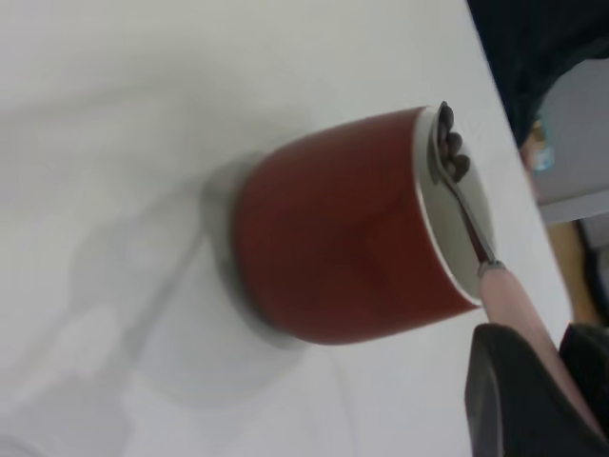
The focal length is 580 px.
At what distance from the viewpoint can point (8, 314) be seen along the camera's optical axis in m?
0.17

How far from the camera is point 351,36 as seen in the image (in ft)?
1.33

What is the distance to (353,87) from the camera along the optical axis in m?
0.39

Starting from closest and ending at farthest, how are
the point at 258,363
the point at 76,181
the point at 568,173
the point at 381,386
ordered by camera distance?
the point at 76,181 → the point at 258,363 → the point at 381,386 → the point at 568,173

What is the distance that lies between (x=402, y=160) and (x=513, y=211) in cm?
49.3

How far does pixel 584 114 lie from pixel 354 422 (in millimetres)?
1375

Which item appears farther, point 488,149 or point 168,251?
point 488,149

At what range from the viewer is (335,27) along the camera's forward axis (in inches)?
15.22

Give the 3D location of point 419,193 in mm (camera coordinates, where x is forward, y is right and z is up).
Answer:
(198, 37, 14)

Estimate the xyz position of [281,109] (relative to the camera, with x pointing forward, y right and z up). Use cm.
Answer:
(31.0, -1.6, 6.7)

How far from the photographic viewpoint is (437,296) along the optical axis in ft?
0.68

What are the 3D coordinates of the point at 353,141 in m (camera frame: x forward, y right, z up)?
(0.219, 0.016, 0.035)

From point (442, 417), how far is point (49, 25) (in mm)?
316

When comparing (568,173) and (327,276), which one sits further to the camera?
(568,173)

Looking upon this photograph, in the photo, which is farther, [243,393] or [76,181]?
[243,393]

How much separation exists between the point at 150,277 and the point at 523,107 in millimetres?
1033

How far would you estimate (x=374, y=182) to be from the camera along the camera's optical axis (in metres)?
0.20

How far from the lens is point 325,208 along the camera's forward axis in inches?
8.29

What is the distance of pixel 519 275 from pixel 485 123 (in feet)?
0.56

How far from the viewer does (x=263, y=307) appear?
24.0cm

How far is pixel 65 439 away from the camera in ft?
0.56

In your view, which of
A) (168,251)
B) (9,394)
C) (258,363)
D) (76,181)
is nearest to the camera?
(9,394)

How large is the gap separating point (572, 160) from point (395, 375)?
1362 millimetres
